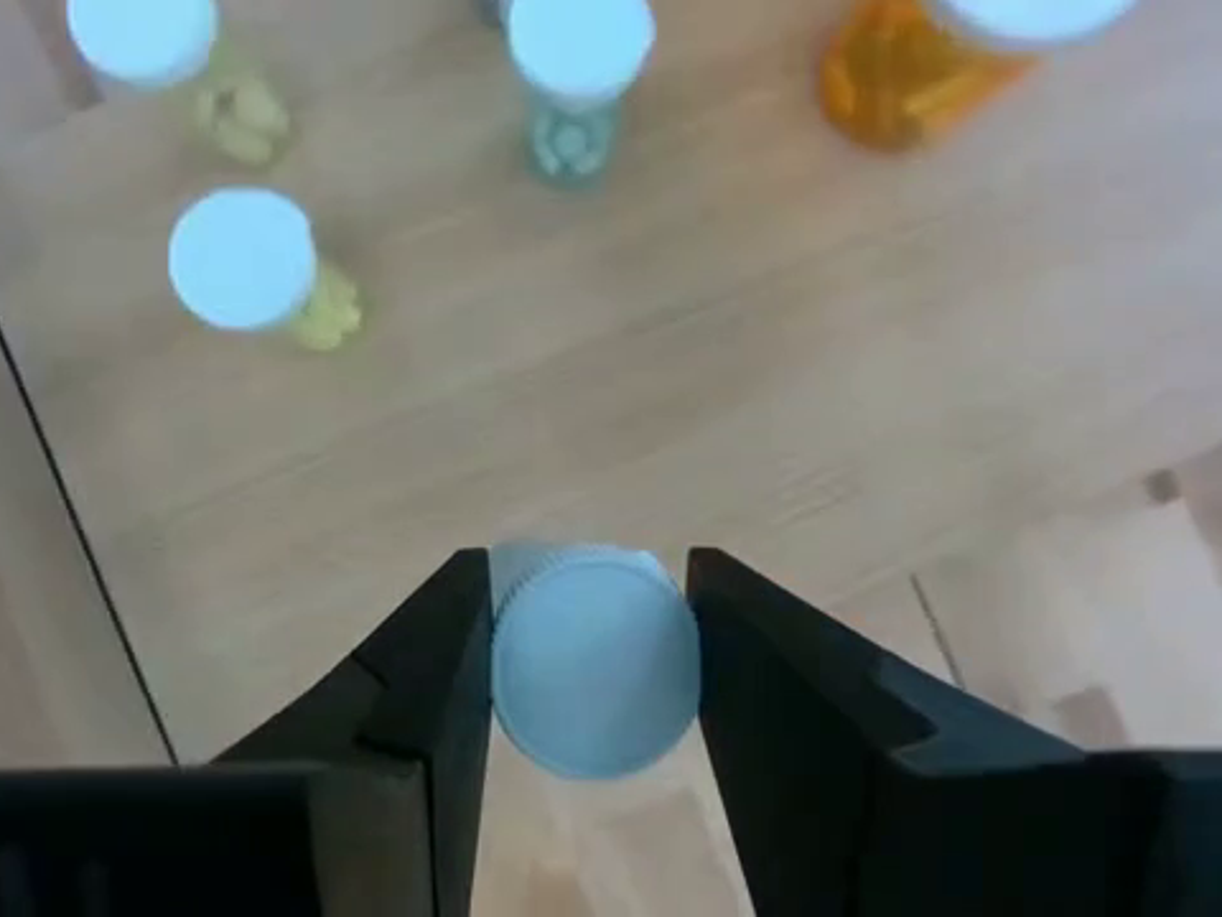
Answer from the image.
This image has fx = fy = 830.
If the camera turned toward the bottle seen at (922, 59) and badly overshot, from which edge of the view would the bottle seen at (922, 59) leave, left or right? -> left
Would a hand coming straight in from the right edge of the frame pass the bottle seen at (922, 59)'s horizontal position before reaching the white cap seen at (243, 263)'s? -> yes
